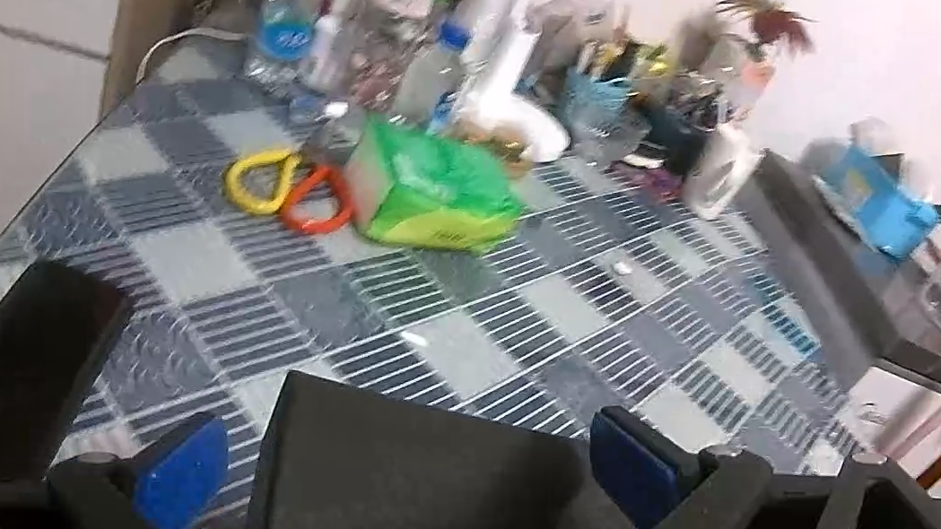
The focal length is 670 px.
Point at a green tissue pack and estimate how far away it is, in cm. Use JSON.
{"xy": [421, 190], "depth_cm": 53.1}
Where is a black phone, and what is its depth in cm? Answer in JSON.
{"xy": [2, 408], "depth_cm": 30.5}
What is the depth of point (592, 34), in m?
0.882
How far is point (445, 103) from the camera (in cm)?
66.8
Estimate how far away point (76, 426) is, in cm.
32.9
